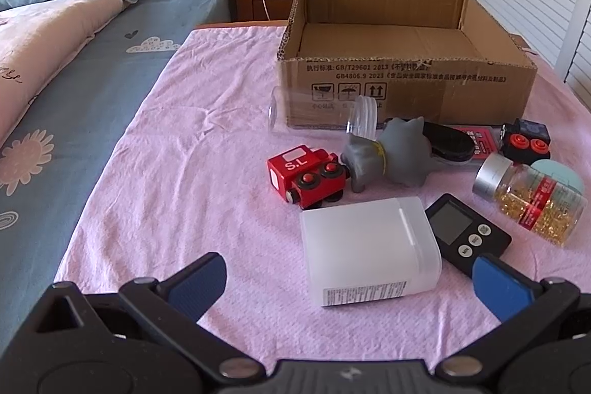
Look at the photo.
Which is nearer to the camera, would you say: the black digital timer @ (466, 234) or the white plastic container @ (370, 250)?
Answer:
The white plastic container.
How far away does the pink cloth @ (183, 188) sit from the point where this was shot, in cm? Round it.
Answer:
Approximately 31 cm.
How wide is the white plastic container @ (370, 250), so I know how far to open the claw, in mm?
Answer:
Approximately 83 mm.
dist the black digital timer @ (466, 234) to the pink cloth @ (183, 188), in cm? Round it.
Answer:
Approximately 24 cm.
